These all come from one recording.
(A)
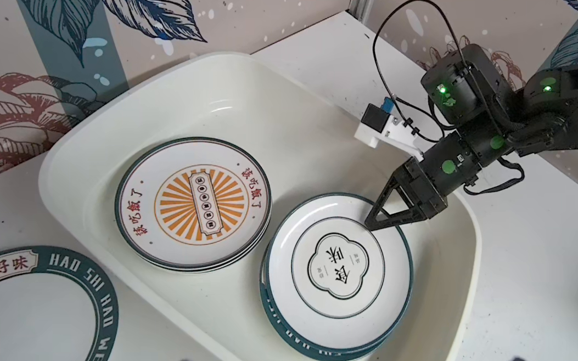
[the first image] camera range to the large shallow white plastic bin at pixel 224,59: 22.0 inches.
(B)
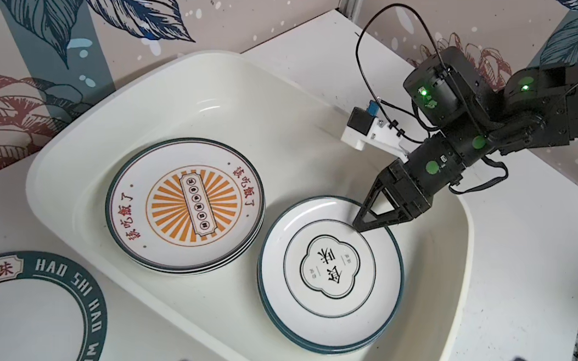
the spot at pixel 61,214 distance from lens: 17.6 inches.
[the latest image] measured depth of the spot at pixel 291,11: 30.5 inches.
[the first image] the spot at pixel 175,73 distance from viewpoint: 20.7 inches.
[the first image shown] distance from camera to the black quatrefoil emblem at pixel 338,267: 19.1 inches.
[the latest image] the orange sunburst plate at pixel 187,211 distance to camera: 19.5 inches.
